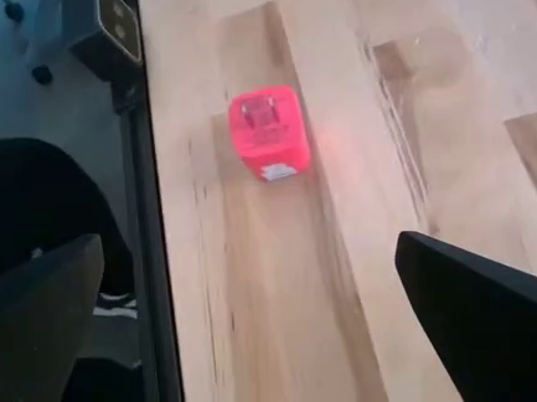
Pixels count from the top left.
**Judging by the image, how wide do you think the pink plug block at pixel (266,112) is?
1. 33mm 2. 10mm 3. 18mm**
1.

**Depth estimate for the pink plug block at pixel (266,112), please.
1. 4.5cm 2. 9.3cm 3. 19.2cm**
3.

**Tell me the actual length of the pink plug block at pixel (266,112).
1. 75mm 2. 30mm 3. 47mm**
3.

